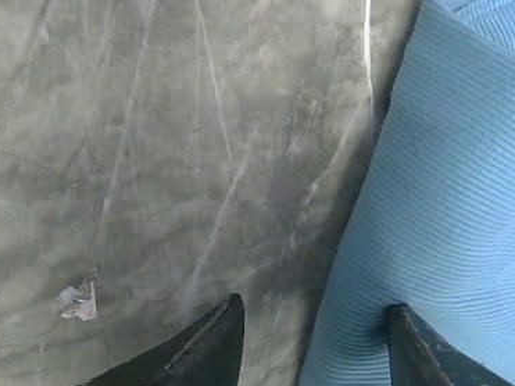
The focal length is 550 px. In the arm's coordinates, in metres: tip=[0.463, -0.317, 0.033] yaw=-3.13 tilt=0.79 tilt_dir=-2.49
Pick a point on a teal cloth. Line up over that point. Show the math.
Teal cloth: pixel (496, 222)
Spot straight below the gripper: (281, 289)
Gap right in the image ≈ 0.046 m
Gap up in the image ≈ 0.022 m
Image right, in the arm's axes = (cos(yaw), sin(yaw)) = (cos(-3.13), sin(-3.13)) = (-1.000, -0.012)
Image up, in the arm's axes = (-sin(yaw), cos(yaw)) = (0.012, -1.000)
Move = gap right · image right + gap up · image up = 0.046 · (-1.000, -0.012) + 0.022 · (0.012, -1.000) = (-0.046, -0.023) m
Goal = tip + move = (0.463, -0.317) + (-0.046, -0.023) = (0.417, -0.340) m
Distance to move = √((-0.046)² + (-0.023)²) = 0.051 m
Already lined up (within 0.02 m)? 0.051 ≥ 0.02, so no
